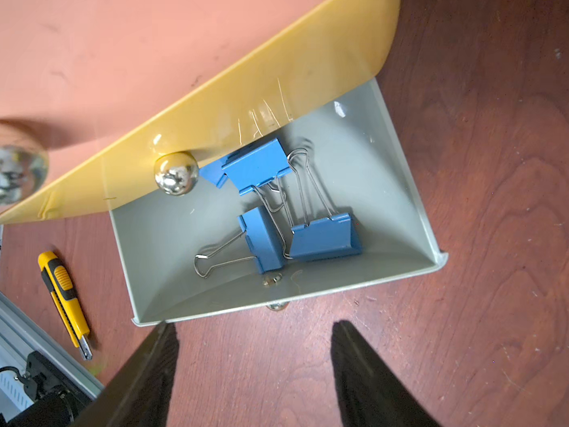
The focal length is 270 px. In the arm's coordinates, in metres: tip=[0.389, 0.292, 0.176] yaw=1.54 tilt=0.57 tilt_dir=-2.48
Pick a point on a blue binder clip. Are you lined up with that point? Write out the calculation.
Blue binder clip: pixel (261, 234)
Going straight down, the gripper lands at: (321, 248)
Gap right in the picture ≈ -0.050 m
Gap up in the picture ≈ 0.006 m
Picture right, in the arm's axes = (cos(yaw), sin(yaw)) = (cos(1.54), sin(1.54)) = (0.031, 1.000)
Picture up, in the arm's axes = (-sin(yaw), cos(yaw)) = (-1.000, 0.031)
Move = gap right * picture right + gap up * picture up = -0.050 * (0.031, 1.000) + 0.006 * (-1.000, 0.031) = (-0.008, -0.050) m
Target = tip + move = (0.389, 0.292) + (-0.008, -0.050) = (0.381, 0.242) m
Length of the move = sqrt((-0.008)^2 + (-0.050)^2) = 0.051 m
Lined up (within 0.02 m)? 0.051 >= 0.02, so no
